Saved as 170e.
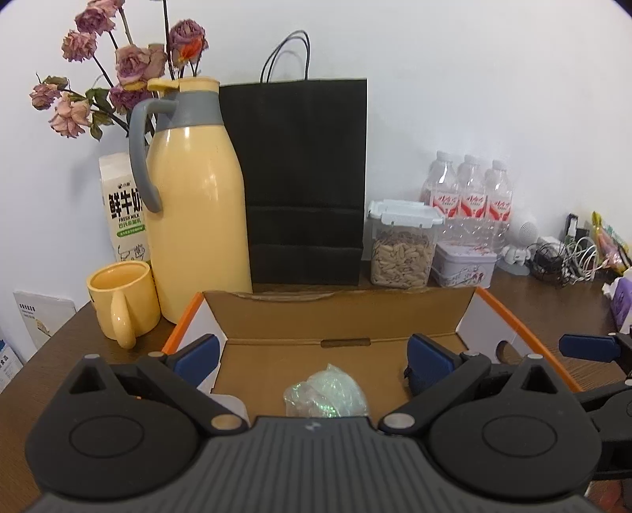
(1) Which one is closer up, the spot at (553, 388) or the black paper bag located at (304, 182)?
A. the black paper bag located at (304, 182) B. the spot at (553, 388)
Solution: B
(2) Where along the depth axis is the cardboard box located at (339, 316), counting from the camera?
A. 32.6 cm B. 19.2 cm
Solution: A
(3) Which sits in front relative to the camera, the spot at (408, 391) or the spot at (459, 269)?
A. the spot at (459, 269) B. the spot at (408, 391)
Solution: B
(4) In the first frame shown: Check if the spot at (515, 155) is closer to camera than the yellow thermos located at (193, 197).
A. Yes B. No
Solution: B
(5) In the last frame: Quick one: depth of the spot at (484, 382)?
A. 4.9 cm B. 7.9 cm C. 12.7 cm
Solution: B
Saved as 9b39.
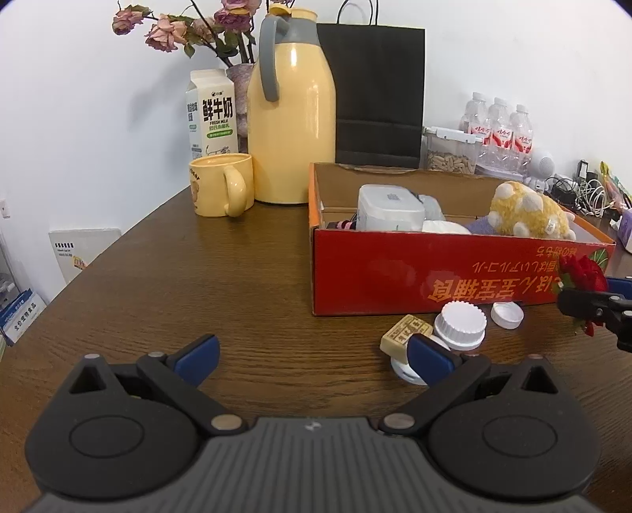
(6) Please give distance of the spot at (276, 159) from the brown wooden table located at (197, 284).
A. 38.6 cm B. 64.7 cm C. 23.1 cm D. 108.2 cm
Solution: C
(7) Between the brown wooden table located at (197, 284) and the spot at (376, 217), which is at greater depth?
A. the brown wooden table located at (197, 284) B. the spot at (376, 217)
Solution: A
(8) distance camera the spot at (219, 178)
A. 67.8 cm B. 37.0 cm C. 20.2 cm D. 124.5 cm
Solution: B
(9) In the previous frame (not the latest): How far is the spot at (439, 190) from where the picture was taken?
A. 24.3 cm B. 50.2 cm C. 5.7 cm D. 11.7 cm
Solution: B
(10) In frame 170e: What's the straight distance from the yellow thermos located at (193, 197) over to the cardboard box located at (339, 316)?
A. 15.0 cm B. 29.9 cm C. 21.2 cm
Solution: C
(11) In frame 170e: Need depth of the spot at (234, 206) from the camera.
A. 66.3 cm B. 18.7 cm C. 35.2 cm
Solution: C
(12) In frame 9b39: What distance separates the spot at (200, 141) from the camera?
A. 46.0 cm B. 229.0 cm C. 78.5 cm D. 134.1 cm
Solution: A
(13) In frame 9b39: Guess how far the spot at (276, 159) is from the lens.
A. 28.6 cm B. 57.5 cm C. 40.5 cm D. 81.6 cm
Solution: C
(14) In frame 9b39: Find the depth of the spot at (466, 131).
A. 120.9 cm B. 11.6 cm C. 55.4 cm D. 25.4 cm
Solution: C
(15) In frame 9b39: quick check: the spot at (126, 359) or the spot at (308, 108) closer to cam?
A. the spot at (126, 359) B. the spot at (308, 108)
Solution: A
